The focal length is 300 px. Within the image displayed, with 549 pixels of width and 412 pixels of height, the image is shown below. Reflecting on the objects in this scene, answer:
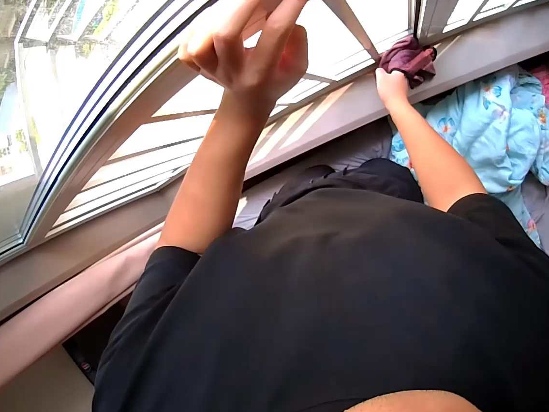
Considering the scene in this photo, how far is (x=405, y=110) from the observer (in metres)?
0.528

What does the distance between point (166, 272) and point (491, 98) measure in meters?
0.849

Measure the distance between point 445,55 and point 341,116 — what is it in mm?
342

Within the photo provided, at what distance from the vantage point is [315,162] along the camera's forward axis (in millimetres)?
1054

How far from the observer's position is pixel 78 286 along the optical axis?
74.7 cm

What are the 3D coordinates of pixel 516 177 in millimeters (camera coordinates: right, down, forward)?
(682, -71, 639)

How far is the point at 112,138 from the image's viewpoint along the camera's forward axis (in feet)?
1.092

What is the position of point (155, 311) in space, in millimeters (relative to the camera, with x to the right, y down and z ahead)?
(-119, 105, 267)

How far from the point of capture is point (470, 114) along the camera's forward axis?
66.8 cm

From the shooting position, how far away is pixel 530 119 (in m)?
0.555

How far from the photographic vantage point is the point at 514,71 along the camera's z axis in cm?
60.5

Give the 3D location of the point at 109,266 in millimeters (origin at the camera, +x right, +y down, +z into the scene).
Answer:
(-527, 195, 832)

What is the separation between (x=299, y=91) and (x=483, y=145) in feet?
1.798

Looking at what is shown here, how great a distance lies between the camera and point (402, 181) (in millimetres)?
593

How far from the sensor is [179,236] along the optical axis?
15.26 inches
